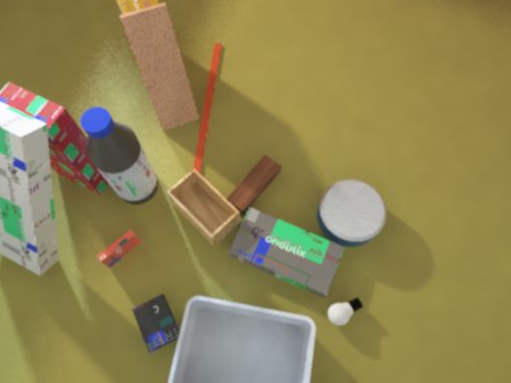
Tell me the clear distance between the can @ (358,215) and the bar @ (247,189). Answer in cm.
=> 7
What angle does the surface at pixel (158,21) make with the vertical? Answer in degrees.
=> 23
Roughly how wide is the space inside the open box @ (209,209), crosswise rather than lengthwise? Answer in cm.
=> 4
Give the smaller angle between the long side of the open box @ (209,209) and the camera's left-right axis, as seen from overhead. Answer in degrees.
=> 45
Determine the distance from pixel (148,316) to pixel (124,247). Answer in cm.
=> 9
